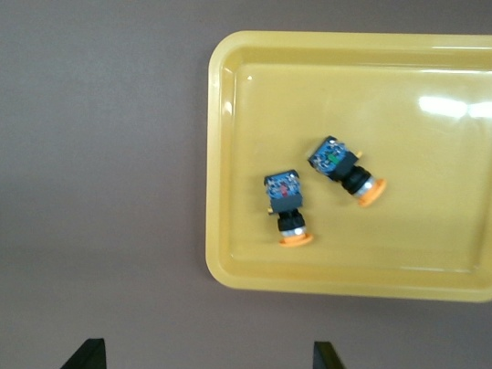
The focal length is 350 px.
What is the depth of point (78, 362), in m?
0.127
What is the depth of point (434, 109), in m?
0.366
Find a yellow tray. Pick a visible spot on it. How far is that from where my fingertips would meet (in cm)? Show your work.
Where the fingertips would meet: pixel (212, 349), depth ≈ 16.4 cm
Yellow tray: pixel (431, 105), depth ≈ 36.5 cm
Ahead = object depth - fingertip depth = 36.5 - 16.4 = 20.1 cm
Right of the fingertips ≈ 21.5 cm
Down from the fingertips ≈ -18.0 cm
Straight-line distance = √(ahead² + right² + down²) = √(20.1² + 21.5² + (-18.0)²) = 34.5 cm
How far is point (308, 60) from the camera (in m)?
0.361
